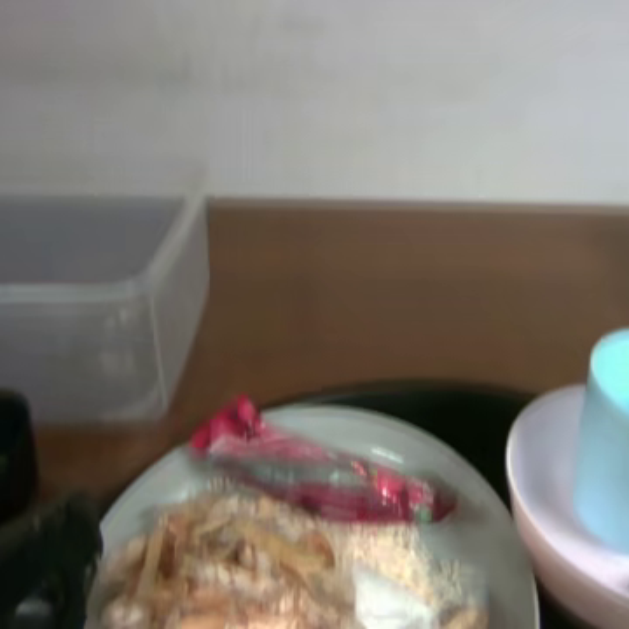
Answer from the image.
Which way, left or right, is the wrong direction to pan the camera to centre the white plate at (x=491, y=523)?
left

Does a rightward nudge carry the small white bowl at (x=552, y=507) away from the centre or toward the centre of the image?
away from the centre

